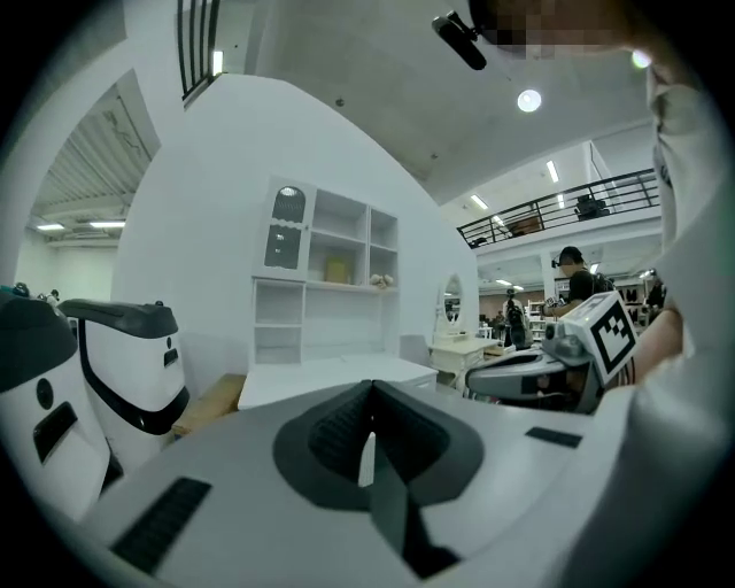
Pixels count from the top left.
Between the desk seen at <333, 372> and the spot at <486, 201>, how much farther out is the latter? Roughly 3.50 m
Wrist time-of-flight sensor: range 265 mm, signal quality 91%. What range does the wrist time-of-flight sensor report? The wrist time-of-flight sensor reports a range of 265 mm.
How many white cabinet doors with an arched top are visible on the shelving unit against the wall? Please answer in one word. One
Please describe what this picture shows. The picture shows a fisheye view of a bright indoor space with a white desk and shelving unit against a white wall, grey and white robotic equipment in the foreground, and people and a railed upper level in the background.
Report the depth value at the spot at <376, 222>. Roughly 1.33 m
For the spot at <380, 230> and the spot at <505, 178>, whose distance to the camera is larger? The spot at <505, 178>
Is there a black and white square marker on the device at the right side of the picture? Yes, there is a black and white square marker on the device at the right.
